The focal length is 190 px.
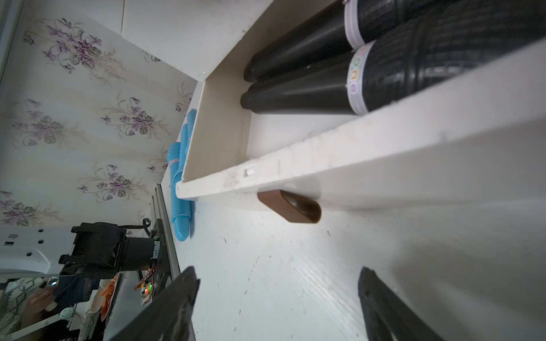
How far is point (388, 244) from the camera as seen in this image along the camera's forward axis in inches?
4.31

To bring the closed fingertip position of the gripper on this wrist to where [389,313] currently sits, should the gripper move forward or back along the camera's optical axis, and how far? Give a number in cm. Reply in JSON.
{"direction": "back", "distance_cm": 2.8}

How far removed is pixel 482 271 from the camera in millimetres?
81

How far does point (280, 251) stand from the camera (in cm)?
17.0

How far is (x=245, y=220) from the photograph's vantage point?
0.220 meters

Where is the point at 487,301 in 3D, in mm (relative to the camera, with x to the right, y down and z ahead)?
(88, 51, 79)

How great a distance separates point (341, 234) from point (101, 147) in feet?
2.374

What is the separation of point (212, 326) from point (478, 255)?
0.247 m

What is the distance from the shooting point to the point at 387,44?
0.286 feet

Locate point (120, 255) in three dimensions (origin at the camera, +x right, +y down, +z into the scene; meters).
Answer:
(-0.300, 0.157, 0.371)

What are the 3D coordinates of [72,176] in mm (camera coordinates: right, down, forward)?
(-584, 20, 550)

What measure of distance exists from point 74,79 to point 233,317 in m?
0.688

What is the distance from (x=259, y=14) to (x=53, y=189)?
2.454 feet

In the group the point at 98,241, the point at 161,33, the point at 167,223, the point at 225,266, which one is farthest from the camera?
the point at 167,223

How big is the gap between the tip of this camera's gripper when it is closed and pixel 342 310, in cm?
5.8

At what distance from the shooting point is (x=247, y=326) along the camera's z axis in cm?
17.7

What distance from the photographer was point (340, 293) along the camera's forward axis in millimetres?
123

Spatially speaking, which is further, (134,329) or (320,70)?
(320,70)

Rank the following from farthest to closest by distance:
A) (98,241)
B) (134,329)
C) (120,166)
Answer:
(120,166), (98,241), (134,329)

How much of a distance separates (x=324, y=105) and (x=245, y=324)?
0.192 m

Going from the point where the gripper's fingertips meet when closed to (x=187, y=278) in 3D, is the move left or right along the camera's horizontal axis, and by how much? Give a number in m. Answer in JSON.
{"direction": "left", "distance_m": 0.041}

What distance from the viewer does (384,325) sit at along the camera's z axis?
0.239ft

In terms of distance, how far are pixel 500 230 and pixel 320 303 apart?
0.102m

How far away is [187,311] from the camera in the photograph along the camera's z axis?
8.9cm

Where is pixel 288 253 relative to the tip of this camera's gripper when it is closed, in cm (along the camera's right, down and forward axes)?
(1.1, 1.6, 6.7)

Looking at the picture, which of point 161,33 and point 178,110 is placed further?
point 178,110

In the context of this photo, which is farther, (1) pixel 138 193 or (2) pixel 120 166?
(1) pixel 138 193
